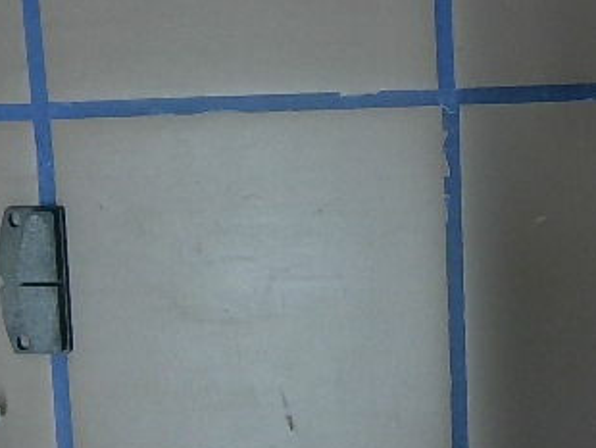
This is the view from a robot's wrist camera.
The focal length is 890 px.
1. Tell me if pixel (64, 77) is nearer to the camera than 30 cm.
no
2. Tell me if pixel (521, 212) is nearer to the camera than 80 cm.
yes
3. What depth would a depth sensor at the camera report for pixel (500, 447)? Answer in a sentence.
The depth of pixel (500, 447) is 54.0 cm.
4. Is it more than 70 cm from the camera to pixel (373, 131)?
no
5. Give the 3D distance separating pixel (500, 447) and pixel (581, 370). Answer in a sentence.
Measured point to point, pixel (500, 447) and pixel (581, 370) are 6.8 cm apart.
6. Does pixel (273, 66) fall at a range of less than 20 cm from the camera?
no
